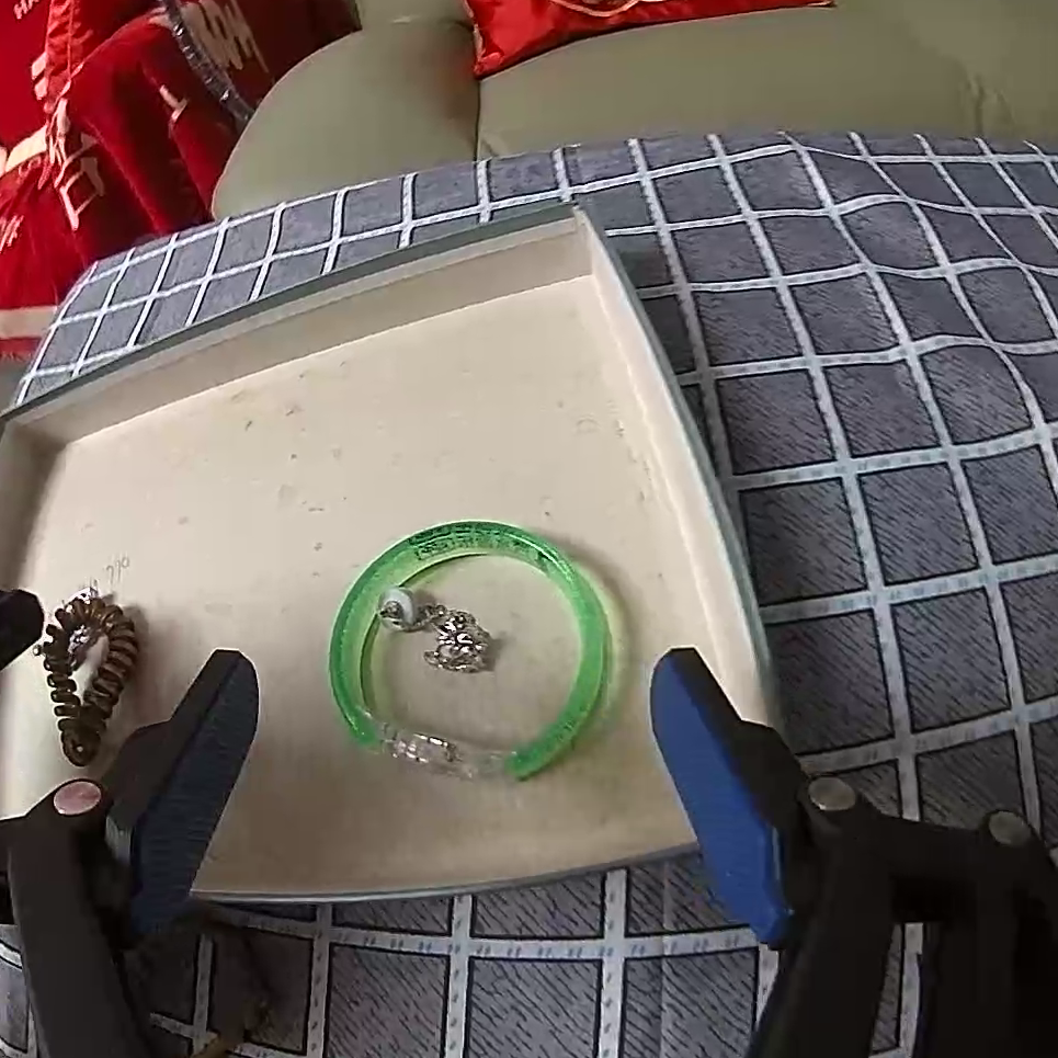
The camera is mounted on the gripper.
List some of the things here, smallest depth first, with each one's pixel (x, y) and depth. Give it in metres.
- silver charm: [463, 646], 0.184 m
- green bracelet: [355, 623], 0.189 m
- brown coiled hair tie: [89, 617], 0.216 m

